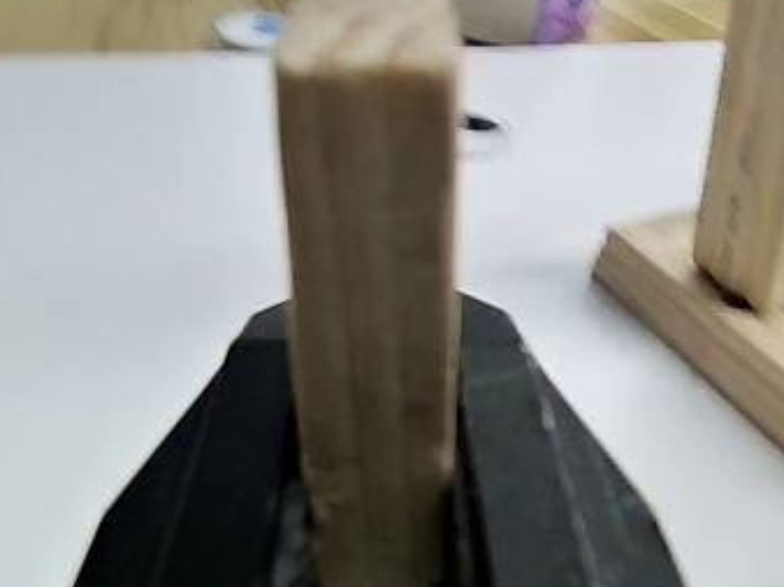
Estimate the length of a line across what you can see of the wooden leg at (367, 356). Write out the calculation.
Actual size ≈ 1.3 cm
Opposite edges: (293, 356), (455, 356)
Apparent size = 455 − 293 = 162 px
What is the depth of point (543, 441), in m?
0.061
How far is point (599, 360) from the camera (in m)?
0.270
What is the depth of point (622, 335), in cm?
28.1
